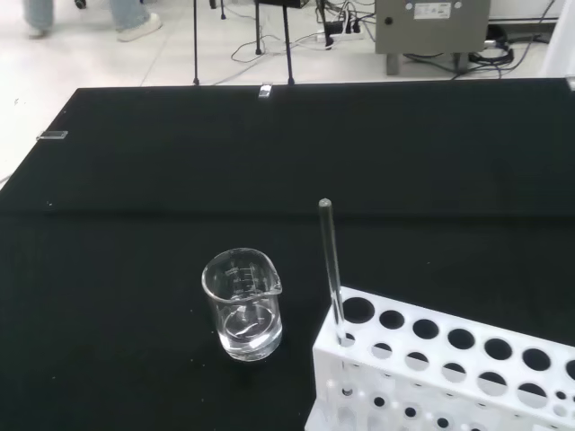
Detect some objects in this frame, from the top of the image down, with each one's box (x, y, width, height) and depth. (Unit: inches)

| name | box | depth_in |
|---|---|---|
| gray metal box | [376, 0, 115, 54] | 90.1 |
| glass beaker | [202, 248, 80, 114] | 22.1 |
| white test tube rack | [305, 287, 270, 144] | 17.0 |

